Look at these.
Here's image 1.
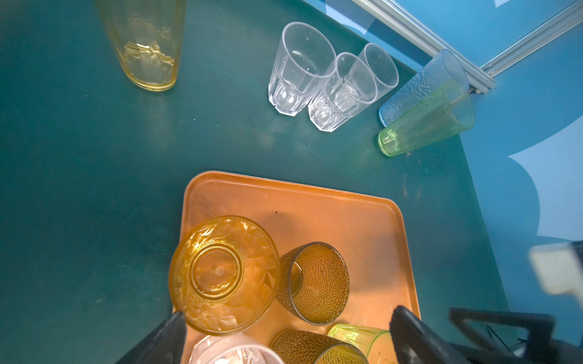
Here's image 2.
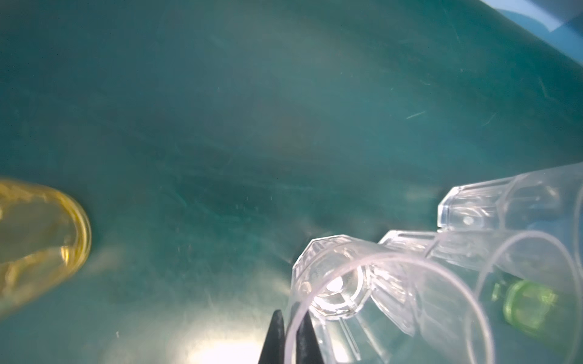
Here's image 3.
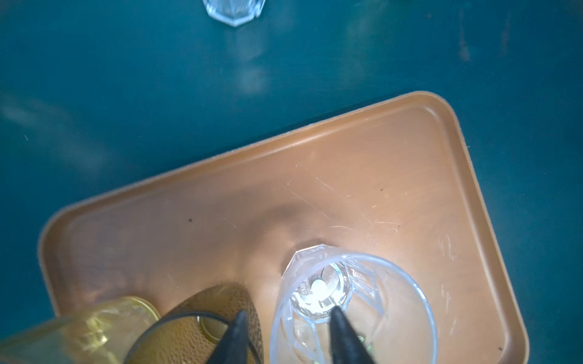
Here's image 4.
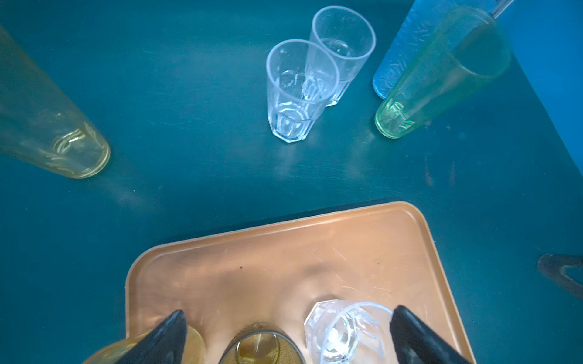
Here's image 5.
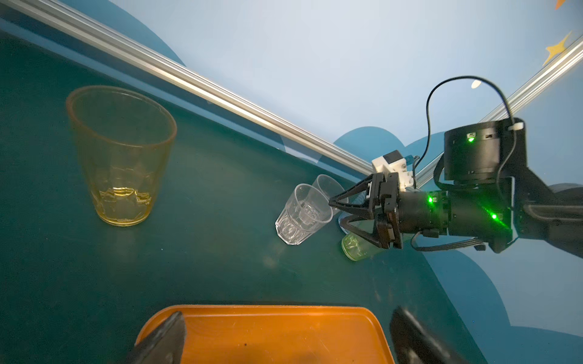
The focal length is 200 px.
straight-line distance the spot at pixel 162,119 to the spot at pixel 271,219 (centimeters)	24.2
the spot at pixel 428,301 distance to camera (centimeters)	53.1
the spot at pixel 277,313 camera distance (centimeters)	29.8
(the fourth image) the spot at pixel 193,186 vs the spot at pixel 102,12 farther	spot at pixel 102,12
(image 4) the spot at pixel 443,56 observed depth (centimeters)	21.2
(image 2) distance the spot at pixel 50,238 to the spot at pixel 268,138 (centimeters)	15.3
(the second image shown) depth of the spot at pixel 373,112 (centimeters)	18.2
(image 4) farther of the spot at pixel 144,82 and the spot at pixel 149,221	spot at pixel 144,82
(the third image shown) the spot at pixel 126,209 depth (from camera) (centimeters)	17.8
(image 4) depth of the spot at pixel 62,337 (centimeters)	20.2
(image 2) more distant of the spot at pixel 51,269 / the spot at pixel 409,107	spot at pixel 409,107
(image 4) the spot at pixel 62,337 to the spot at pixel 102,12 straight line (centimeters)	41.4
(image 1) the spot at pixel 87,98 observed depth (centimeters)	21.9
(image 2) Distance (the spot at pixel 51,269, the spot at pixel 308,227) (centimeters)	17.1
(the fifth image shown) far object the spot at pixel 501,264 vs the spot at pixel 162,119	spot at pixel 501,264
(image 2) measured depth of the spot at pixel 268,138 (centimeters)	16.0
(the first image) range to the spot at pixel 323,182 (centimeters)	34.0
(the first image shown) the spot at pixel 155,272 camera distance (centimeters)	20.8
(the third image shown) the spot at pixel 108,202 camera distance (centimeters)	17.7
